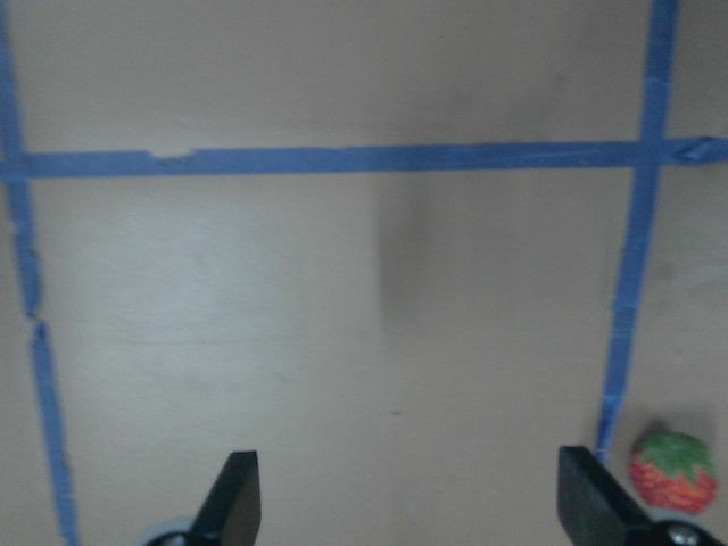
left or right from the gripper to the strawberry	right
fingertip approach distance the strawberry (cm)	5.2
